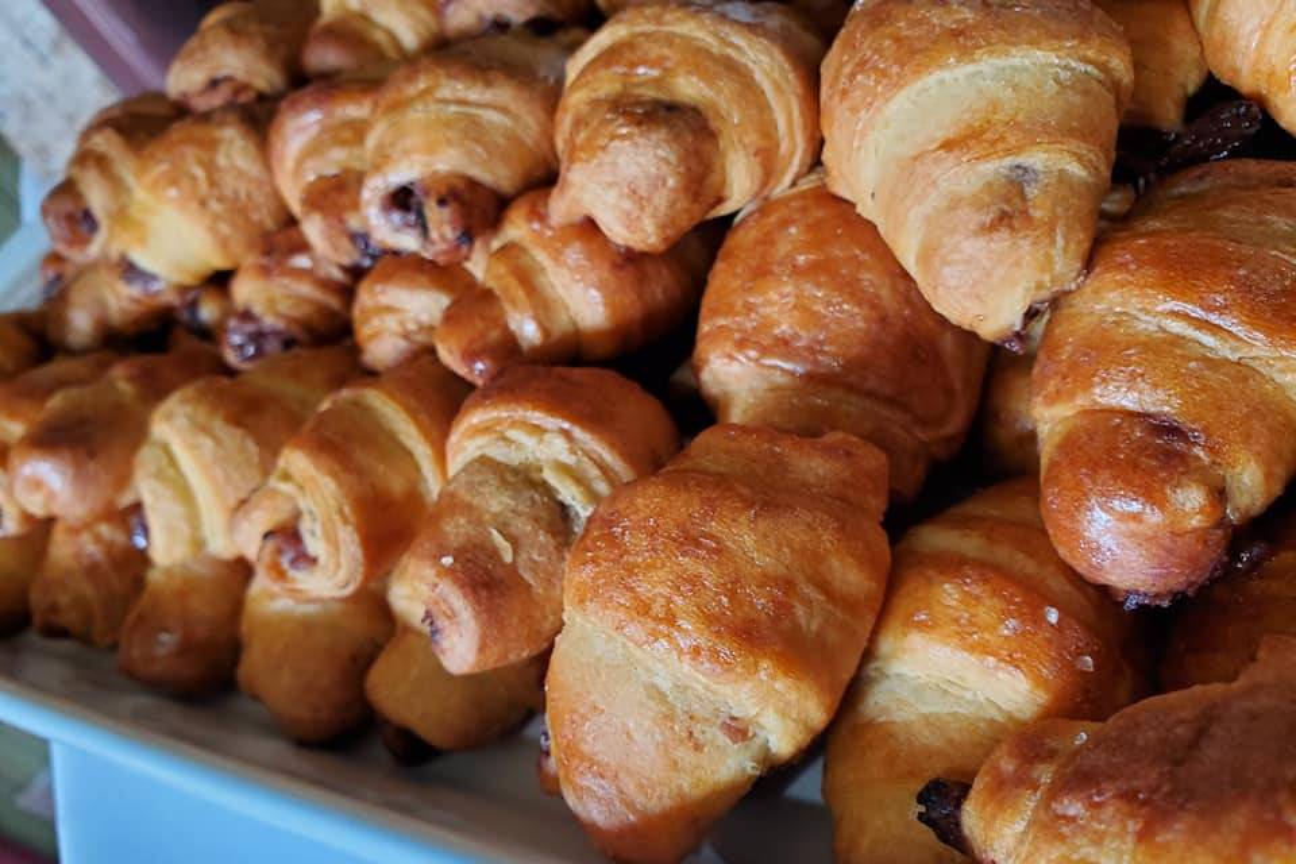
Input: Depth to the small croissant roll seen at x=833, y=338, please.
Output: Approximately 0.256 m
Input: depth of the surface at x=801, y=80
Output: Approximately 0.267 m
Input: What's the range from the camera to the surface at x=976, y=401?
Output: Approximately 0.264 m
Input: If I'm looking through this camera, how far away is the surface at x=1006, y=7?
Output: Approximately 0.239 m
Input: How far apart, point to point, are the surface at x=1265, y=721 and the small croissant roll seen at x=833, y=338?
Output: Approximately 0.090 m
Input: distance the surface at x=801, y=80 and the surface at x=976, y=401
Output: Approximately 0.059 m
